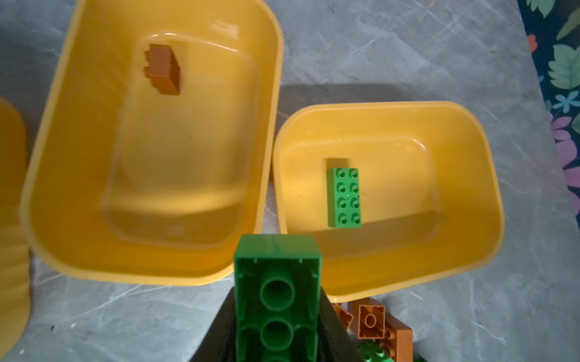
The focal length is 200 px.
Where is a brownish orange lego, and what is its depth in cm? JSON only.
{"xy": [164, 71], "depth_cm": 19.1}
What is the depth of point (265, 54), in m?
0.215
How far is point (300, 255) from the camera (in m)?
0.070
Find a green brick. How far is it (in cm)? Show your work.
Position in the image: (343, 190)
Edges: (343, 168), (345, 227)
Size in pixels = sqrt((345 - 343)**2 + (227 - 168)**2) = 59 px
Real size ~ 6.1 cm
Distance from the camera = focal length * real size / size in pixels = 200 * 6.1 / 59 = 20.7 cm
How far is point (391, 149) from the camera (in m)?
0.268
